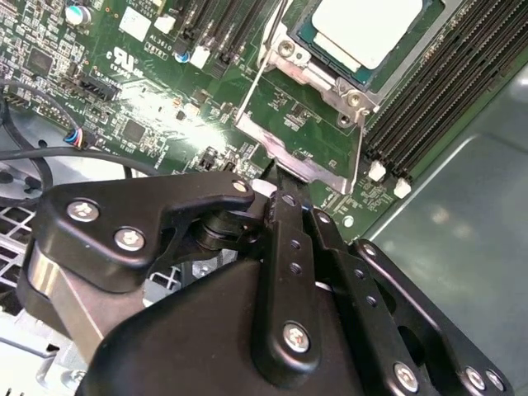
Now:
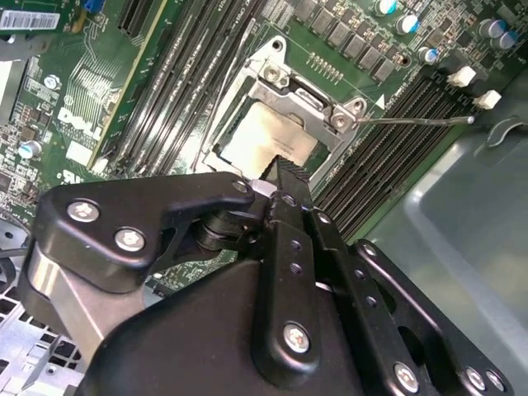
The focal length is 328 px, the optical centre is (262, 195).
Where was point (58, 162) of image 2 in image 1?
[110, 37]
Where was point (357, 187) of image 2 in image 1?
[455, 71]
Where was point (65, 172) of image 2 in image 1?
[116, 50]
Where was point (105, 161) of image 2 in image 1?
[171, 20]
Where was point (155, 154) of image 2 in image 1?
[226, 23]
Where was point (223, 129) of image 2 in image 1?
out of view
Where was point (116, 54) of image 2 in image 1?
out of view
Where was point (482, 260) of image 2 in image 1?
out of view
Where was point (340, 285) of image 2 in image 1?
on the gripper
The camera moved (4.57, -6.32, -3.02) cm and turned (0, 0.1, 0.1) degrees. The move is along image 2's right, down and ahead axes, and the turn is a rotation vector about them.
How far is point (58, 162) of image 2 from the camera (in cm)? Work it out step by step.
In image 1: (110, 37)
Lens distortion: small
Without the rotation = (110, 37) rotated by (0, -0.1, -0.1) degrees = (109, 37)
Shift in y = 37 - 162 = -125 px
Pixels from centre = 37 - 195 = -158 px
Depth = (focal length * move down - pixels from centre * move ahead) / shift = (328 * (-6.32) - (-158) * (-3.02)) / (-125) = (-2072.96 - 477.16) / (-125) = -2550.12 / (-125) = 20.4 cm
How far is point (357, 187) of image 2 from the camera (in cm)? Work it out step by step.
In image 1: (455, 71)
Lens distortion: small
Without the rotation = (455, 71) rotated by (0, -0.1, -0.1) degrees = (454, 71)
Shift in y = 71 - 187 = -116 px
Pixels from centre = 71 - 195 = -124 px
Depth = (focal length * move down - pixels from centre * move ahead) / shift = (328 * (-6.32) - (-124) * (-3.02)) / (-116) = (-2072.96 - 374.48) / (-116) = -2447.44 / (-116) = 21.1 cm
